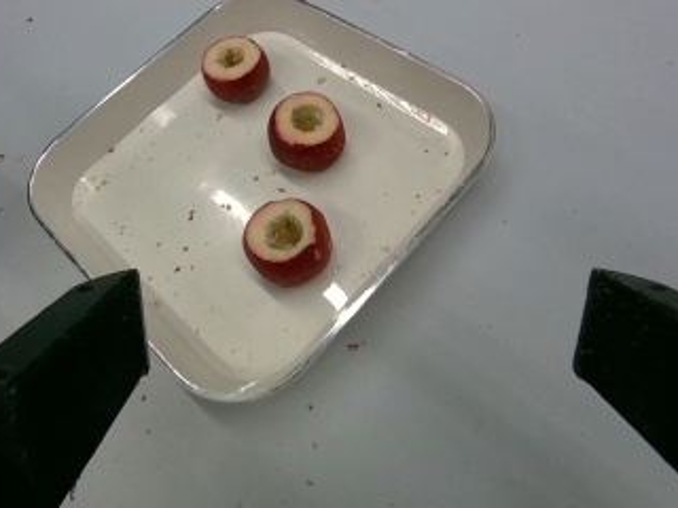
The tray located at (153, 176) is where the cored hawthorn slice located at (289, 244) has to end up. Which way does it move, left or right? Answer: Left.
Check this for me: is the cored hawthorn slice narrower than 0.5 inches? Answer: No.
